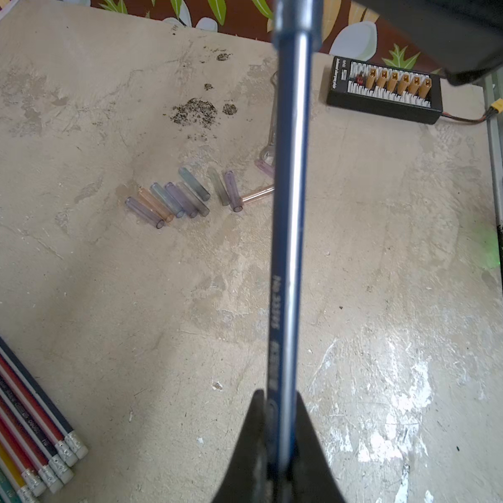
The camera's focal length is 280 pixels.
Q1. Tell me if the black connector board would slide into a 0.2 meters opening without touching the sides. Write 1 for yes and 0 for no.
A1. 1

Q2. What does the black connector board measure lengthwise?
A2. 0.143 meters

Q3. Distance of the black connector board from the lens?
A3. 0.356 meters

